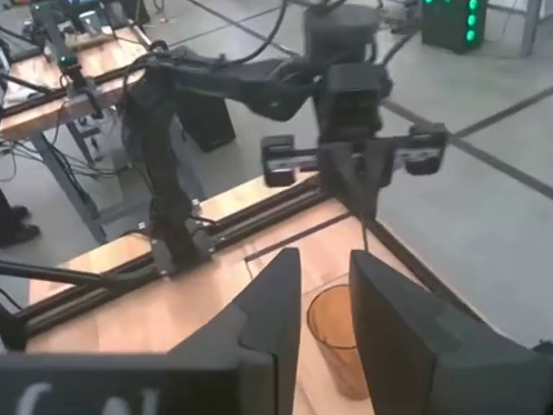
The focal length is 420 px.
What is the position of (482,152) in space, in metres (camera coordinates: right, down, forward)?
(1.124, -0.298, 2.234)

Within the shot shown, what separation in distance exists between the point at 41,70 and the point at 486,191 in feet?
7.688

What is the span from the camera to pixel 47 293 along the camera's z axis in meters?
0.906

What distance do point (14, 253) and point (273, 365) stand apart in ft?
9.017

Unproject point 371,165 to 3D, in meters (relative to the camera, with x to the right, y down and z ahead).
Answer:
(0.089, -0.039, 0.386)

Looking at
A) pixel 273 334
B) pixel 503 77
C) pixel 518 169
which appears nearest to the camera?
pixel 273 334

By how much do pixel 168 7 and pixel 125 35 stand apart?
9.455 feet

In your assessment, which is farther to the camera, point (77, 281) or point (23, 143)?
point (23, 143)

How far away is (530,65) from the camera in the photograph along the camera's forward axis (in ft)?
9.441

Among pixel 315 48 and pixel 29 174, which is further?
pixel 29 174

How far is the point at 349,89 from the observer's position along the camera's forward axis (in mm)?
374

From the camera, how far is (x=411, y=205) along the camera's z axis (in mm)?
2041

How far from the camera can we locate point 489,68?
2959 mm

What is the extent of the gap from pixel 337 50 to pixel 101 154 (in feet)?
8.641

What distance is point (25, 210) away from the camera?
2.584m

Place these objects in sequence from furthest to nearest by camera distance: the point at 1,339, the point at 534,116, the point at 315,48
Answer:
the point at 534,116
the point at 1,339
the point at 315,48

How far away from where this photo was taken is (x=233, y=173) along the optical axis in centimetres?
264.4

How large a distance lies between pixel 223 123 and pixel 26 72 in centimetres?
116.9

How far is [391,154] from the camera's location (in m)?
0.391

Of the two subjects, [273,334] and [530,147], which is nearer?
[273,334]

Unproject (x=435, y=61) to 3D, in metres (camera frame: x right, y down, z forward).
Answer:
(1.246, -1.146, 3.227)

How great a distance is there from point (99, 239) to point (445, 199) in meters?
1.720

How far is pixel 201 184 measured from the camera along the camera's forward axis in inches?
102.71
